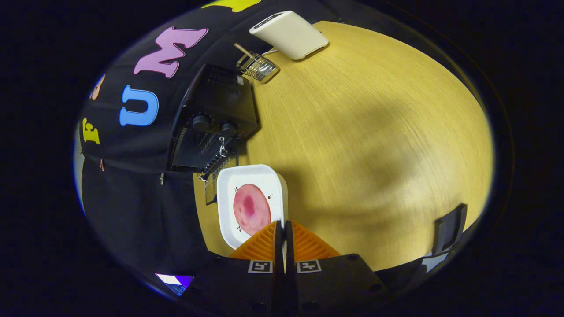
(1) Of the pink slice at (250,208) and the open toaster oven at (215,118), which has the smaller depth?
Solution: the pink slice
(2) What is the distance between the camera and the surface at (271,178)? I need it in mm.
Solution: about 177 millimeters
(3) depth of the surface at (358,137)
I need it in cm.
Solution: about 19 centimeters
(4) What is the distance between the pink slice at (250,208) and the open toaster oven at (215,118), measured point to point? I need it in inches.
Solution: about 8 inches
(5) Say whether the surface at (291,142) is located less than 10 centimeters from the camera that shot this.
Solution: no
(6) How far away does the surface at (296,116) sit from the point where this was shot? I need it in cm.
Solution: about 27 centimeters
